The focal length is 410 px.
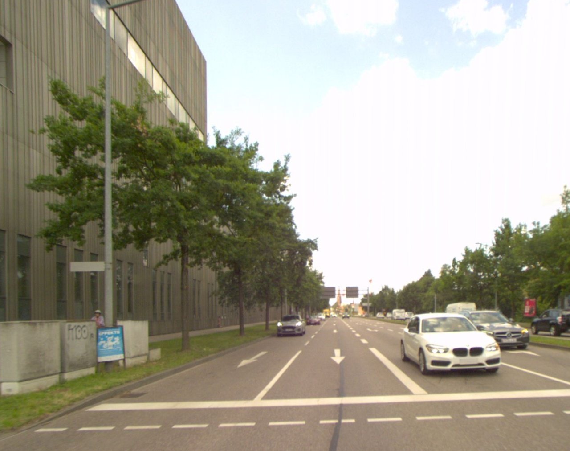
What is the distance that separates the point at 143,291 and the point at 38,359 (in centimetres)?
2025

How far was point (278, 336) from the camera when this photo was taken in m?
28.4

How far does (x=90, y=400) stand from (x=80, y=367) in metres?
2.07

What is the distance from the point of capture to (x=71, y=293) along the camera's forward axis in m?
20.6

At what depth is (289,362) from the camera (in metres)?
13.3

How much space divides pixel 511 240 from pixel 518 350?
26013mm

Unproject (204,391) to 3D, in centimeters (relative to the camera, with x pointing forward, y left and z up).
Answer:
(877, 177, -367)

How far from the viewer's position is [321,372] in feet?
34.8

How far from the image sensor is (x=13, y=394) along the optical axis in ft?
24.5

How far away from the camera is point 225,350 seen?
54.8 ft

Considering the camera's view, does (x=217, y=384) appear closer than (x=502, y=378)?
No

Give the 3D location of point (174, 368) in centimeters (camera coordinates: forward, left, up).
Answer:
(1182, 320, -421)

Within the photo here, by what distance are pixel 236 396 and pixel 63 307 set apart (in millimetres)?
15183

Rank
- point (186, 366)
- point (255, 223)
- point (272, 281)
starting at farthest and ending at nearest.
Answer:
point (272, 281) → point (255, 223) → point (186, 366)

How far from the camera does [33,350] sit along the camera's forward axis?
8066 mm

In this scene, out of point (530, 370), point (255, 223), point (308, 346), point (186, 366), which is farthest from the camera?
point (308, 346)

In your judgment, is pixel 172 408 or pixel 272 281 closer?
pixel 172 408

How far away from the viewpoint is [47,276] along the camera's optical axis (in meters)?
19.3

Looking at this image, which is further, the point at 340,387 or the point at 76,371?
the point at 76,371

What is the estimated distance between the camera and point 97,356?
10394mm

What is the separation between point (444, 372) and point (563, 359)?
5.38 meters

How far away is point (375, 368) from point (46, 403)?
305 inches

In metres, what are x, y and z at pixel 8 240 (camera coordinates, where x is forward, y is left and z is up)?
(17.49, 10.57, -0.79)
